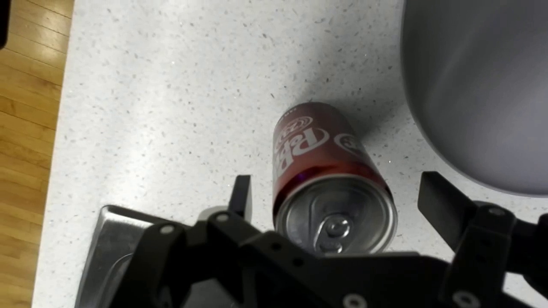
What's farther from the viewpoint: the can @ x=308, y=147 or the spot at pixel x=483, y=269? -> The can @ x=308, y=147.
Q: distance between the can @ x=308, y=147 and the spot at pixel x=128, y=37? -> Approximately 14.2 cm.
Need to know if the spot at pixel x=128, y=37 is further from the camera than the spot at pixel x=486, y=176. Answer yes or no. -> No.
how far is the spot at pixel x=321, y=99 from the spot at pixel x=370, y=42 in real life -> Approximately 4.9 cm.
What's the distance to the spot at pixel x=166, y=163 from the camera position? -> Approximately 24.1 cm.
